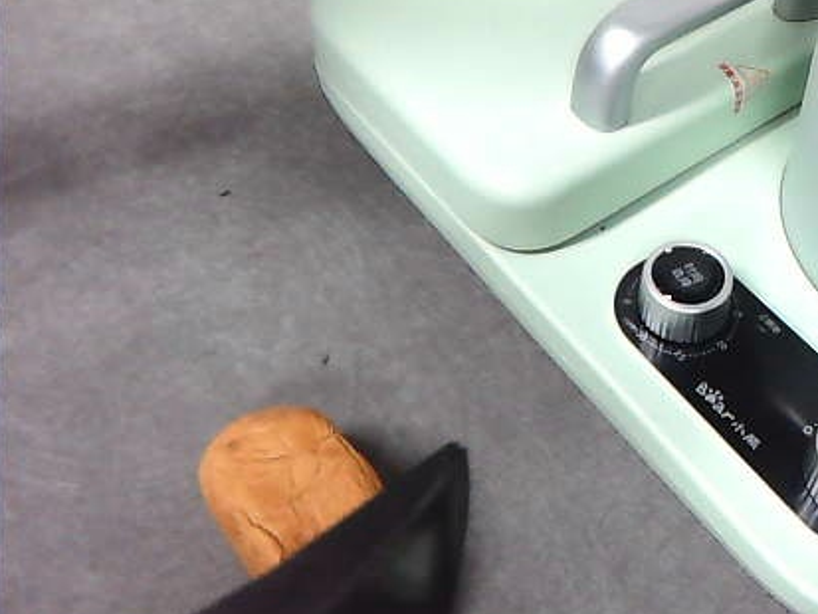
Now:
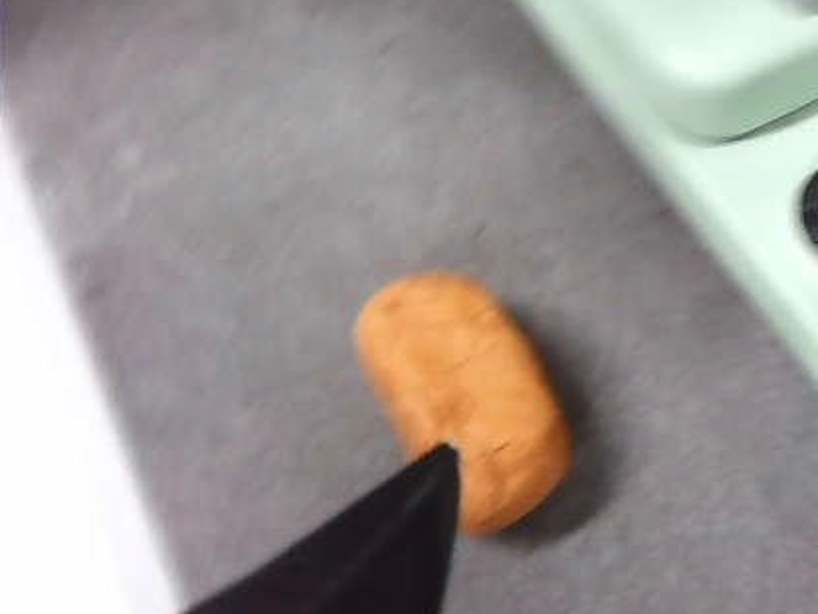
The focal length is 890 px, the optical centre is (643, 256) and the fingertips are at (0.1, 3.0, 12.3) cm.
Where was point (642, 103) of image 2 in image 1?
[472, 223]
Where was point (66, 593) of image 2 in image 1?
out of view
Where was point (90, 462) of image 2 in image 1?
out of view
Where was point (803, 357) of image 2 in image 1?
[633, 440]
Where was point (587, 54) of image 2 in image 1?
[418, 182]
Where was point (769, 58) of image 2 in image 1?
[577, 173]
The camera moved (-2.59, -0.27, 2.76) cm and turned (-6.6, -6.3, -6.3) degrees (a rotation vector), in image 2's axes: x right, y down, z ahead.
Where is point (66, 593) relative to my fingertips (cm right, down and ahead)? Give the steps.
Match in image 1: out of view, so can't triangulate
Estimated depth ≈ 28.3 cm
Right of the camera = (x - centre x) × depth / focal length = (66 - 643) × 28.3 / 890 = -18.3 cm
Down from the camera = (y - centre y) × depth / focal length = (593 - 256) × 28.3 / 890 = 10.7 cm
From the fingertips = (right, down, depth) - fingertips = (-18.3, 10.7, 28.3) - (0.1, 3.0, 12.3) = (-18.4, 7.7, 16.0) cm
Would the fingertips close on that exact spot? no
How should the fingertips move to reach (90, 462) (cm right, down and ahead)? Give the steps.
Match in image 1: out of view, so can't triangulate
Estimated depth ≈ 30.6 cm
Right of the camera = (x - centre x) × depth / focal length = (90 - 643) × 30.6 / 890 = -19.0 cm
Down from the camera = (y - centre y) × depth / focal length = (462 - 256) × 30.6 / 890 = 7.1 cm
From the fingertips = (right, down, depth) - fingertips = (-19.0, 7.1, 30.6) - (0.1, 3.0, 12.3) = (-19.1, 4.1, 18.3) cm
Would the fingertips close on that exact spot? no
